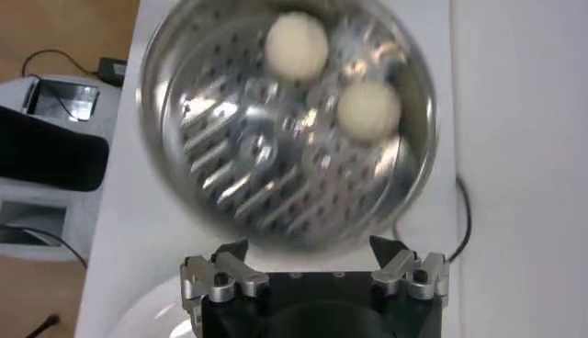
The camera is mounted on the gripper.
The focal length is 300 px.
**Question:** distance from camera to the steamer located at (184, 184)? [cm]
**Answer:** about 31.9 centimetres

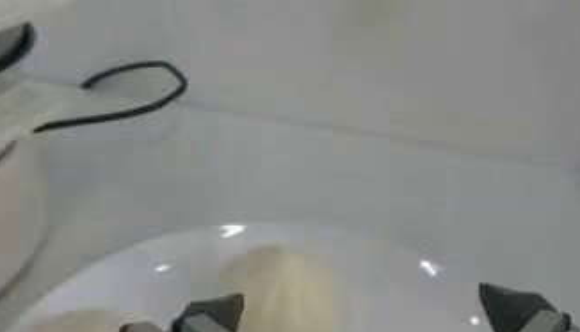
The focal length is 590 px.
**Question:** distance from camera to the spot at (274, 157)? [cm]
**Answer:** about 61.4 centimetres

